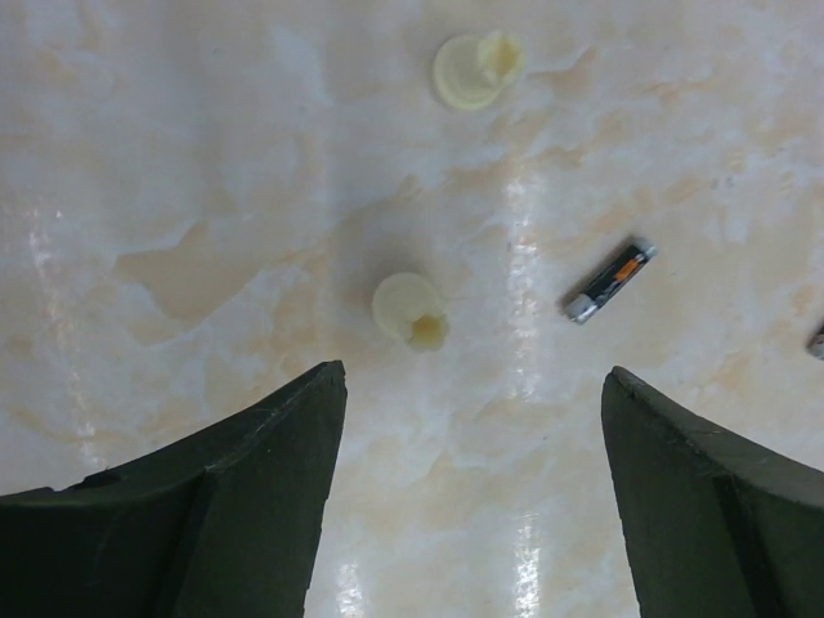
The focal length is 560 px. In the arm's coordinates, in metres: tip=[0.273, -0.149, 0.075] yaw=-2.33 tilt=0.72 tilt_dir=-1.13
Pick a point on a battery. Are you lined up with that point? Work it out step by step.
Battery: pixel (639, 251)
Spot straight below the gripper: (435, 346)
Error right in the picture ≈ 0.087 m
Error up in the picture ≈ 0.027 m
Picture right, in the arm's axes = (cos(yaw), sin(yaw)) = (cos(-2.33), sin(-2.33)) = (-0.688, -0.725)
Picture up, in the arm's axes = (-sin(yaw), cos(yaw)) = (0.725, -0.688)
Move = error right × picture right + error up × picture up = 0.087 × (-0.688, -0.725) + 0.027 × (0.725, -0.688) = (-0.040, -0.082) m
Target = tip + move = (0.273, -0.149) + (-0.040, -0.082) = (0.233, -0.231) m
Length of the move = √((-0.040)² + (-0.082)²) = 0.091 m
Lined up (within 0.02 m)? 0.091 ≥ 0.02, so no
